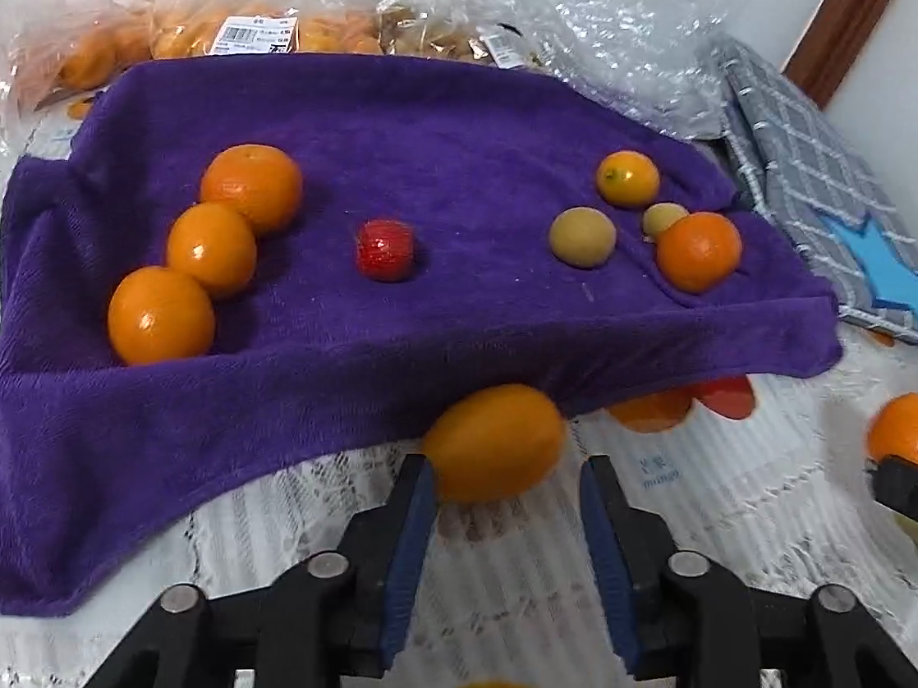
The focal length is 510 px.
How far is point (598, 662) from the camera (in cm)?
11.9
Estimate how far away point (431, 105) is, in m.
0.269
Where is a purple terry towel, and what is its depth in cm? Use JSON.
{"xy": [93, 451], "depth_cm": 8.8}
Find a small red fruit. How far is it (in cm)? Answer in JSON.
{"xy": [384, 243], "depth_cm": 16.9}
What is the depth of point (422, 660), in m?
0.107
